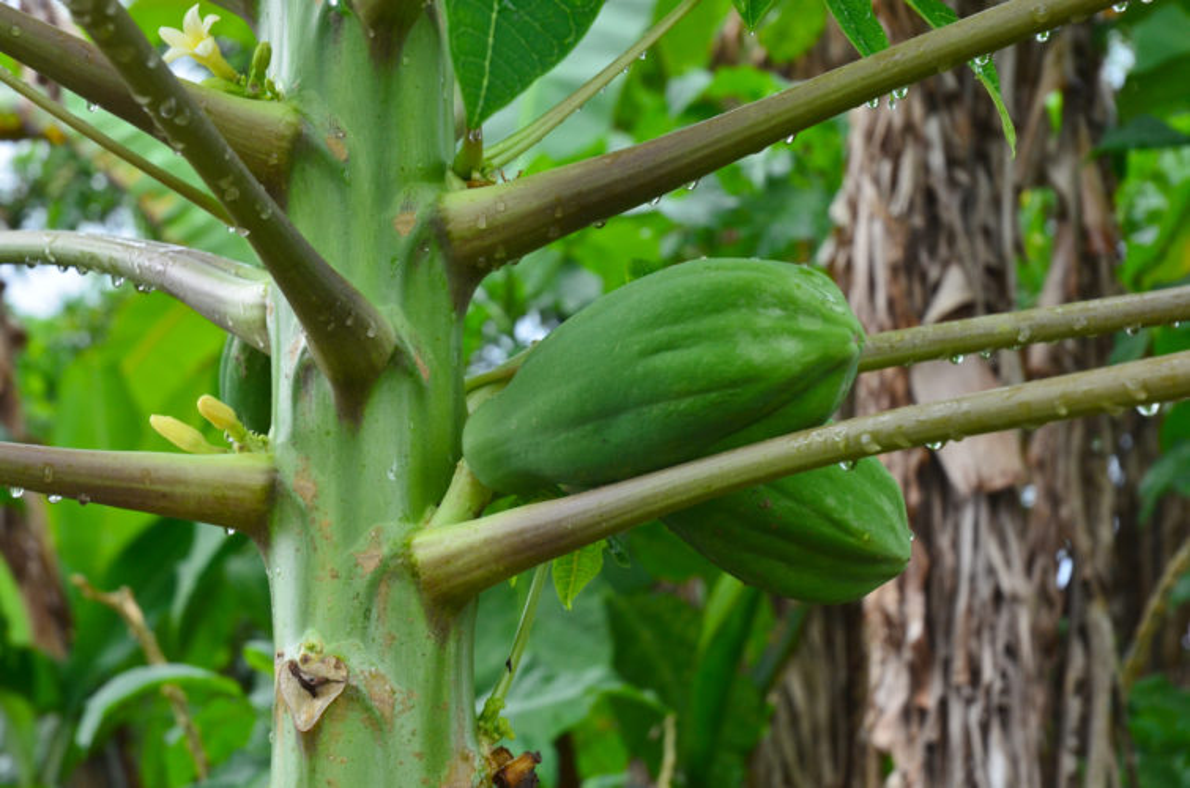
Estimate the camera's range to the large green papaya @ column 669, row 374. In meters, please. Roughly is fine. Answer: 0.79 m
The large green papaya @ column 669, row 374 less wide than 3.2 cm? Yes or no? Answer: No
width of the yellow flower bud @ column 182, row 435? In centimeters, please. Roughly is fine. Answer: 1 cm
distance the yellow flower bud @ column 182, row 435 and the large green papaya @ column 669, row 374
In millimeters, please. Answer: 221 mm
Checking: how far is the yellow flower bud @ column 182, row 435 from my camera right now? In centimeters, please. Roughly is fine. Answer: 84 cm
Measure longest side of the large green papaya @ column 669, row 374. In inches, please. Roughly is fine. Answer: 7 in
